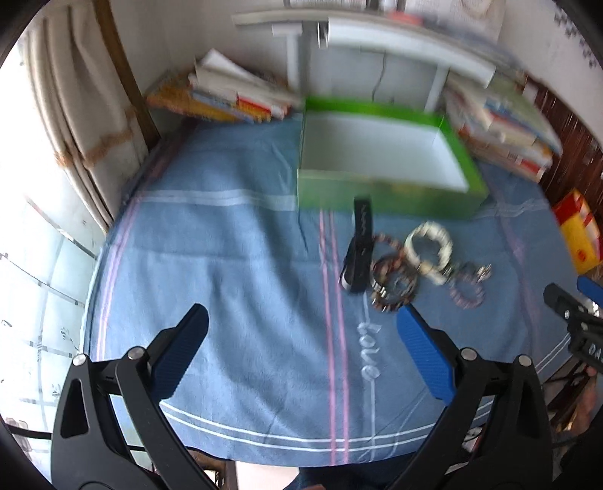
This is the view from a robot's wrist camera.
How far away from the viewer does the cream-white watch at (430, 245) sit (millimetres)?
296
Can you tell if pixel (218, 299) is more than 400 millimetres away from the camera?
no
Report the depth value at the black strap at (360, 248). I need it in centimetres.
21.8
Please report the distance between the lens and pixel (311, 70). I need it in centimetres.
46.2
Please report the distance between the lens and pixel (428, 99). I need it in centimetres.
43.9
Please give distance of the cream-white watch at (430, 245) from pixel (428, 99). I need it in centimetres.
41.0
